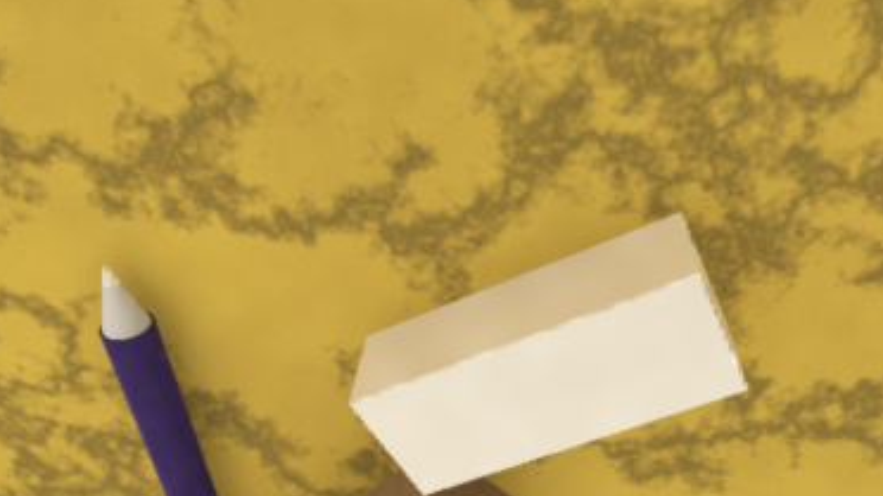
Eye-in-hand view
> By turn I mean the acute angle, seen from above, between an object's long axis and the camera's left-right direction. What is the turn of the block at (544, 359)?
29°
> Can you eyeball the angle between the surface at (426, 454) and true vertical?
90°
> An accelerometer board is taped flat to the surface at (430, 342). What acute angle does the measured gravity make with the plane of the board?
0°
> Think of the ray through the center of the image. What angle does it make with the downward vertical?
32°
